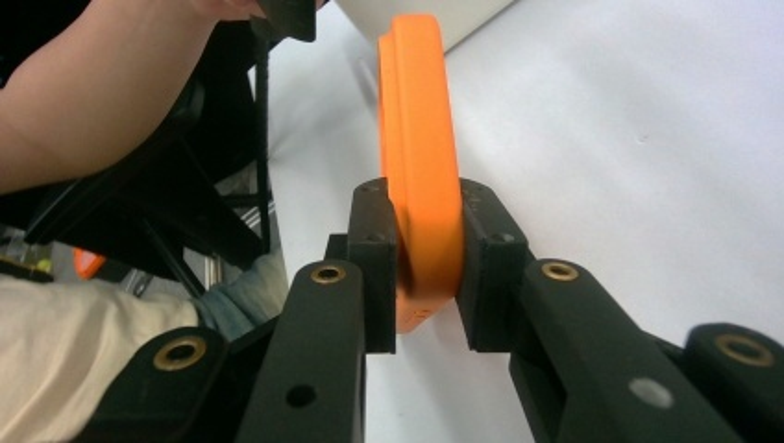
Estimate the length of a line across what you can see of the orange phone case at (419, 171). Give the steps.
Actual span: about 1.9 cm
Edge pixels: (386, 175), (458, 168)
Span in the image = sqrt((458 - 386)^2 + (175 - 168)^2) = 72 px
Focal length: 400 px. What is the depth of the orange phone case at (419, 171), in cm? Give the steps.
Distance from the camera = focal length * actual span / span in the image = 400 * 1.9 / 72 = 10.6 cm
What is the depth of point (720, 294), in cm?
16.7
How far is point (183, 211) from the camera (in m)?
0.465
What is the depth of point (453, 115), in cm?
29.8
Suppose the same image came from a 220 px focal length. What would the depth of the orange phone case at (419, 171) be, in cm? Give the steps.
Distance from the camera = focal length * actual span / span in the image = 220 * 1.9 / 72 = 5.8 cm
